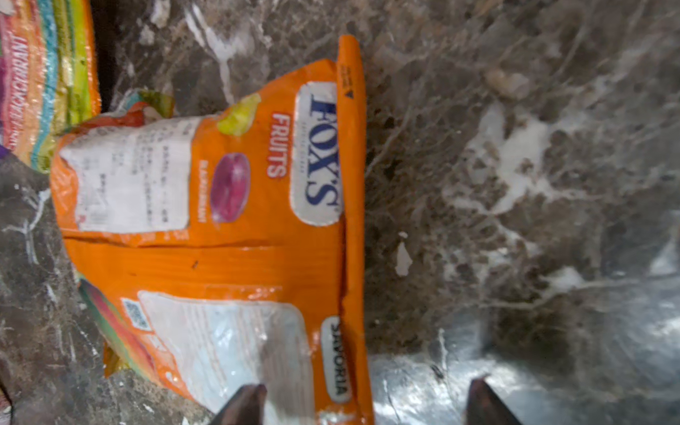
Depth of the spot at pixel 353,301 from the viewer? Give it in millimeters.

85

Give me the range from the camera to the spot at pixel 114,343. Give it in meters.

0.150

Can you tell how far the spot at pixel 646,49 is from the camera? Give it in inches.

2.9

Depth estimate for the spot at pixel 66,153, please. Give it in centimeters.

11.8

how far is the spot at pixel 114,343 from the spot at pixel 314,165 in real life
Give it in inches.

4.9

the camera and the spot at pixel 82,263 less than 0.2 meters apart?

Yes

